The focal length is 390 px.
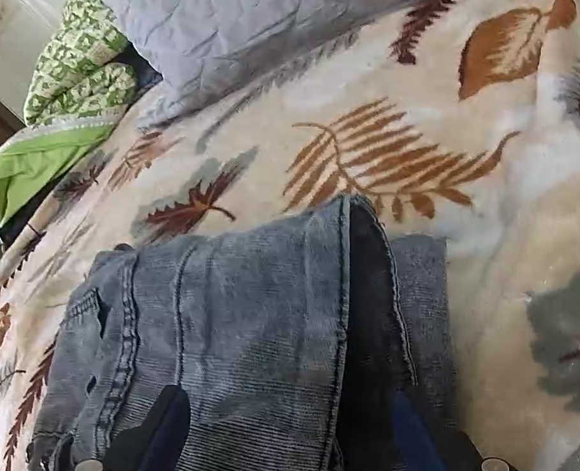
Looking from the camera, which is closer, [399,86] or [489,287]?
[489,287]

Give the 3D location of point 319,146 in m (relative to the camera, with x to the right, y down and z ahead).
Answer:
(0.022, -0.069, 0.297)

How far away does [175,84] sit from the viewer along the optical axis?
478 mm

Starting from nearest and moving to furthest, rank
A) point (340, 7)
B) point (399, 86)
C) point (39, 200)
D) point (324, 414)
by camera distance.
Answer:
1. point (324, 414)
2. point (399, 86)
3. point (340, 7)
4. point (39, 200)

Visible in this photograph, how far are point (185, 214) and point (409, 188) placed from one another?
201mm

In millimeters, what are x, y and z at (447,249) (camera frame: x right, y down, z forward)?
(75, 5, 175)

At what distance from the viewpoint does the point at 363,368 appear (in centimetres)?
13.2

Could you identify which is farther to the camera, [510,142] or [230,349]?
[510,142]

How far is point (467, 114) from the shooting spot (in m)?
0.23

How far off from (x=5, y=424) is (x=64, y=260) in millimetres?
223

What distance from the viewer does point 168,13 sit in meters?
0.47

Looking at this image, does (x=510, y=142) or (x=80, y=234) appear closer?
(x=510, y=142)

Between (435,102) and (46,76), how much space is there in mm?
696

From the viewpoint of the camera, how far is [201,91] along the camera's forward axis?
1.563 feet

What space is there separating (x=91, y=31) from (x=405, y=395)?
0.78 metres

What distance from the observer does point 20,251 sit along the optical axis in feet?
1.94

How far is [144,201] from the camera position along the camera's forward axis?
1.340 ft

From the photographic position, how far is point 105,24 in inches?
23.61

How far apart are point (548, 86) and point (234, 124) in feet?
1.03

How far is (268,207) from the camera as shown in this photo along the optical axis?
0.28 metres

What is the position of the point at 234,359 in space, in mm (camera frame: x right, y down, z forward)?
(-21, 46, 141)

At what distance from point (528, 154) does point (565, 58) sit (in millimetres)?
122

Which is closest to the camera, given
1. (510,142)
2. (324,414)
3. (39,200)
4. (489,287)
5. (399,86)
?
(324,414)
